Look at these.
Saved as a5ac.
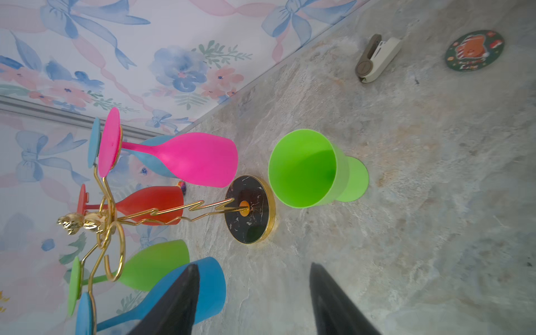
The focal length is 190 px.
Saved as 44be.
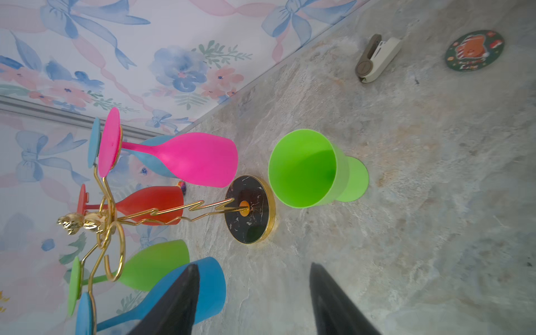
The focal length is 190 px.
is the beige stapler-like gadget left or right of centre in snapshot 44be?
right
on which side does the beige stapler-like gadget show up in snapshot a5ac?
right
